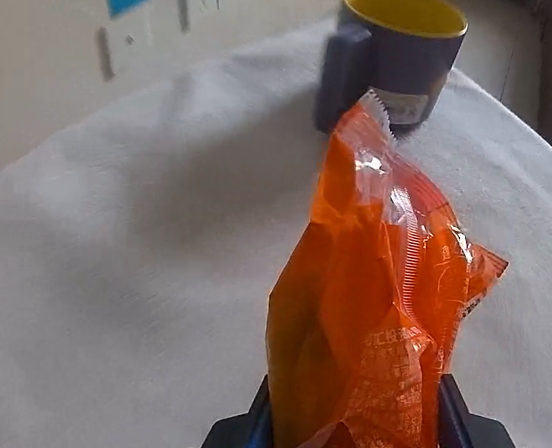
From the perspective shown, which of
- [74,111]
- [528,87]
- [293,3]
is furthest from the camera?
[528,87]

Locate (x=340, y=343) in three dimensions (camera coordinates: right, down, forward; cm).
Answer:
(1.5, 2.8, 9.0)

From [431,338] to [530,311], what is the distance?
0.470 feet

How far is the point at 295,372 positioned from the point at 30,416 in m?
0.157

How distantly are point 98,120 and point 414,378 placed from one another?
277 millimetres

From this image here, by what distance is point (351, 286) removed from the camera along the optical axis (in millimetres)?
93

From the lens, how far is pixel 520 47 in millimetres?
1328

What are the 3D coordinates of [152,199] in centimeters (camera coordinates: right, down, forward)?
(-7.4, -1.6, 23.1)

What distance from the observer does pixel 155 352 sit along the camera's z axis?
0.180 meters

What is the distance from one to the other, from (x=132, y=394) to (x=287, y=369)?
4.36 inches

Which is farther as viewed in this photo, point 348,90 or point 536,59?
point 536,59

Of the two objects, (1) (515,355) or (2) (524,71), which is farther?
(2) (524,71)

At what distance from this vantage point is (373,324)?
8.8cm

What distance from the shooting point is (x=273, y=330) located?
100mm

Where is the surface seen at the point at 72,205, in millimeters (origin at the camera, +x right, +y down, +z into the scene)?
(-129, -16, 230)

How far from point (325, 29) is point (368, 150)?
0.281 metres

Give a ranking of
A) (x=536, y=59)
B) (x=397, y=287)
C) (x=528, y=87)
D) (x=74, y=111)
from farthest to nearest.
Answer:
(x=536, y=59) → (x=528, y=87) → (x=74, y=111) → (x=397, y=287)

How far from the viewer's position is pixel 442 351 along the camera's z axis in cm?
10.0

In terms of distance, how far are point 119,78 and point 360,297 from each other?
608 millimetres

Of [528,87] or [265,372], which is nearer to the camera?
[265,372]

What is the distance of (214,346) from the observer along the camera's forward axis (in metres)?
0.183

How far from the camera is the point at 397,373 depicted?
0.085m

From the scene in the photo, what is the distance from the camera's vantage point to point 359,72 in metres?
0.229
